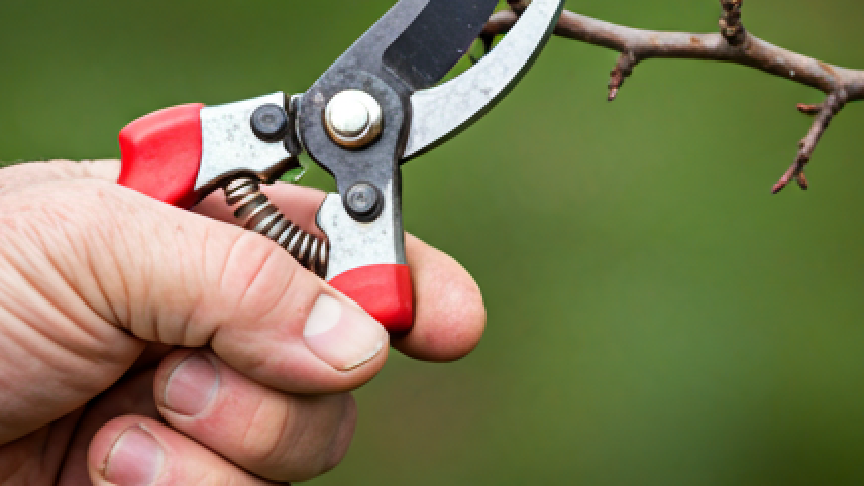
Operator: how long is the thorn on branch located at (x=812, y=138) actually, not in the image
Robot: Looks like 2.5 cm.
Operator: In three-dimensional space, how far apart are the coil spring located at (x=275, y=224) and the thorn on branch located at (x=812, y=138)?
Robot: Estimated: 11.3 cm.
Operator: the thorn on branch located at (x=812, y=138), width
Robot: Probably around 0.3 cm.
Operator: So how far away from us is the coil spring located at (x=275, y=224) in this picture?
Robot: Approximately 26.7 cm.
